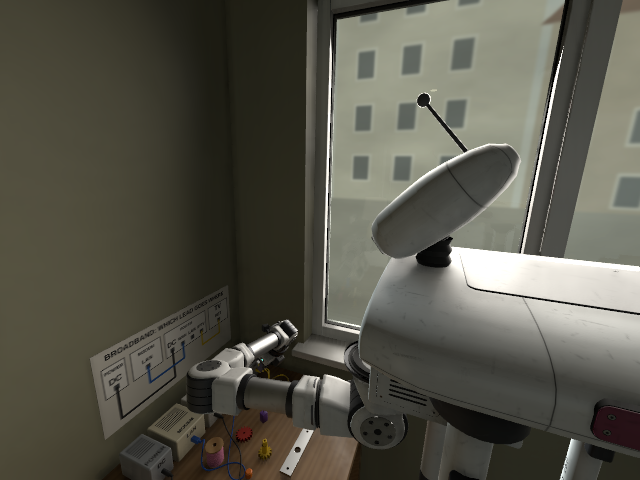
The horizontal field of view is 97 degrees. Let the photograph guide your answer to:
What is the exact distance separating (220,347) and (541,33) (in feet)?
9.60

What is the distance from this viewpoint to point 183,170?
949 millimetres

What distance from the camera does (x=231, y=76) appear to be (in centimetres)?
109.2

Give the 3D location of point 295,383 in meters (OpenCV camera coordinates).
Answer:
(-0.049, 0.287, 0.572)

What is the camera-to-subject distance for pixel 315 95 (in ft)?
3.52

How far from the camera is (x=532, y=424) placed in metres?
0.24

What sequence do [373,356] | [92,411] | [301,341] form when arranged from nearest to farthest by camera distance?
[373,356] < [92,411] < [301,341]

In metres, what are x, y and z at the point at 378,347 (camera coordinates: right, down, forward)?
(0.060, 0.110, 0.293)

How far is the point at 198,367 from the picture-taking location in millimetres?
620

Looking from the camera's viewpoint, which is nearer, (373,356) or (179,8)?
(373,356)

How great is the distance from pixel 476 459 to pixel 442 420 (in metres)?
0.09

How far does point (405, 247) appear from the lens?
39.8 cm

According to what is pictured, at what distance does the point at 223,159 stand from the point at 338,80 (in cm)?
198.1

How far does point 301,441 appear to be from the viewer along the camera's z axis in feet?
2.97

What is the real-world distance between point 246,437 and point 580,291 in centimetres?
97.0

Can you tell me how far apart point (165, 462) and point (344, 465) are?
50.5 centimetres

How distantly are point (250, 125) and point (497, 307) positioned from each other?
1055mm

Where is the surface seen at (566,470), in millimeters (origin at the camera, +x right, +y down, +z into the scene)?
(500, 468, 579)

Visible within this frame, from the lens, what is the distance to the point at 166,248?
3.017ft

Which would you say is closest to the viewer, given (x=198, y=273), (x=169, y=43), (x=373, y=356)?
(x=373, y=356)

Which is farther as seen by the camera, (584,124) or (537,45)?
(537,45)

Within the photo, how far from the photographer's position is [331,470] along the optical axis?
0.83 m

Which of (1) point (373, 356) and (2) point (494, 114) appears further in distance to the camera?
(2) point (494, 114)
